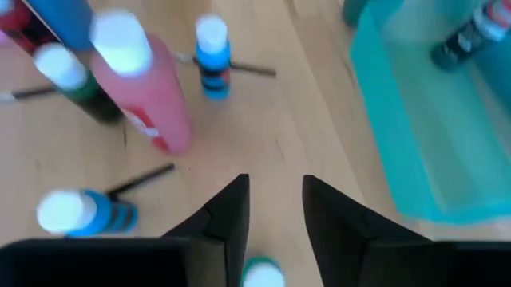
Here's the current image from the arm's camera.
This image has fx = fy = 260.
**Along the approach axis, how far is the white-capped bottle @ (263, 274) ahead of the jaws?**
Around 0.029 m

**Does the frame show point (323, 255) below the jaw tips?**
Yes

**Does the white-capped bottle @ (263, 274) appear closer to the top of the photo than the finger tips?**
No

